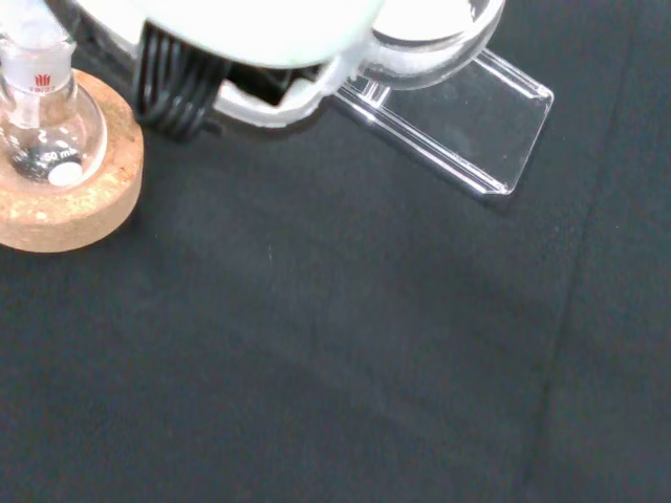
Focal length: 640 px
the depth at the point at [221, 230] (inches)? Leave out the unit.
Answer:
12.1
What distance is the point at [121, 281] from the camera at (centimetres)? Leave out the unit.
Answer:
28.1
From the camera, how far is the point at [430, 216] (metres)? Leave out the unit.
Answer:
0.350
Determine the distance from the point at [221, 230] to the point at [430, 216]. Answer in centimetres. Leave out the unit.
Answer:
11.5
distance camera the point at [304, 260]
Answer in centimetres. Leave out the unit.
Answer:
31.4
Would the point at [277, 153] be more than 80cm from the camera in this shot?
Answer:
no
